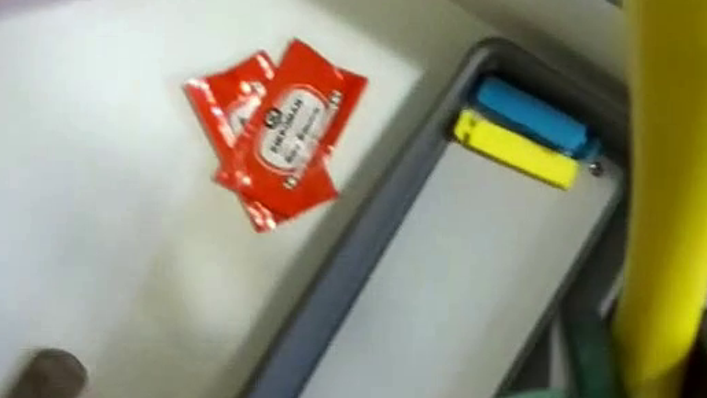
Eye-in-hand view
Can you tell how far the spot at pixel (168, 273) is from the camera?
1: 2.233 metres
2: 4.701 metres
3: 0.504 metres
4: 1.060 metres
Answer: 3
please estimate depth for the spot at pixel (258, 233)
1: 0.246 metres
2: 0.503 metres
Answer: 2
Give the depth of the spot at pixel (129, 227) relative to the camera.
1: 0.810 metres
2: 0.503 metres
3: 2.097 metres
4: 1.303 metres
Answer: 2
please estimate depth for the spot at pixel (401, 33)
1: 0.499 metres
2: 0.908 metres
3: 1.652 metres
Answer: 1
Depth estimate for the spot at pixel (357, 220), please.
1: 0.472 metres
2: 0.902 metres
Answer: 1
